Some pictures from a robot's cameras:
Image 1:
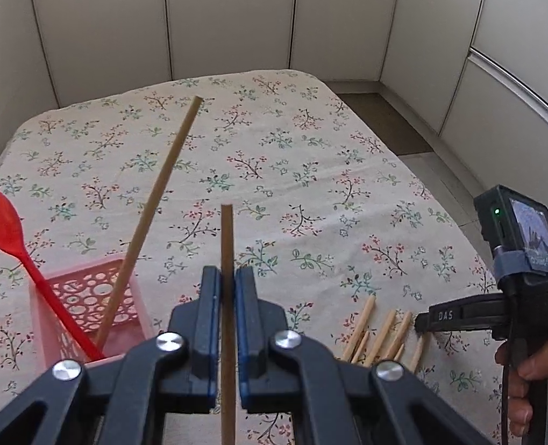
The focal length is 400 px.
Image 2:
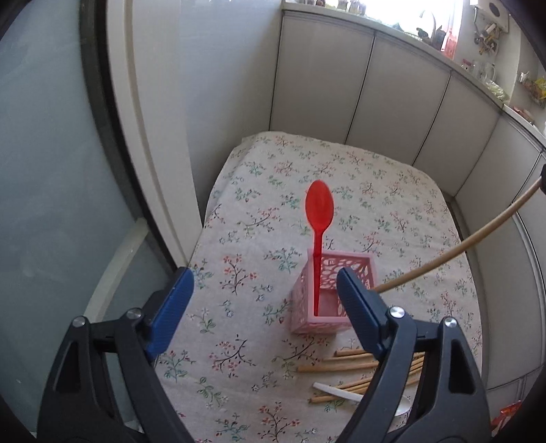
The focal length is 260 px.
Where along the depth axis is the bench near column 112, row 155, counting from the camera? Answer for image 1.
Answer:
16.3 in.
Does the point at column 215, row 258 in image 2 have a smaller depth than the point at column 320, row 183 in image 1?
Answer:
Yes.
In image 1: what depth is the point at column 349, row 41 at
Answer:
40.1 in.
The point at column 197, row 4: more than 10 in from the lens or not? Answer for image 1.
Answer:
Yes.
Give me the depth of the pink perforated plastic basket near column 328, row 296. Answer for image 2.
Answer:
10.9 in.
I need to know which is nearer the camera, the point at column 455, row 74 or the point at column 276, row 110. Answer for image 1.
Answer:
The point at column 276, row 110.
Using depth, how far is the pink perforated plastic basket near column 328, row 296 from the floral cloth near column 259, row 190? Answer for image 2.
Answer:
9.1 in.
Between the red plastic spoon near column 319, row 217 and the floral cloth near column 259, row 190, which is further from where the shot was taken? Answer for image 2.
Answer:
The floral cloth.
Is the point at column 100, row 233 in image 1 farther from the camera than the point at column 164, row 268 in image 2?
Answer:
Yes.
